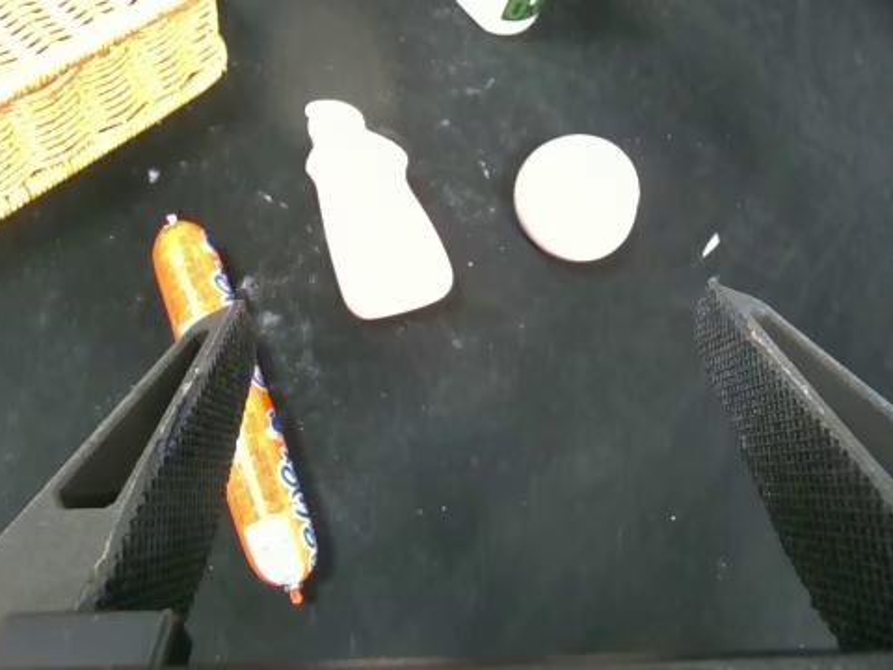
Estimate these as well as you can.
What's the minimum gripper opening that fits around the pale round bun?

roughly 66 millimeters

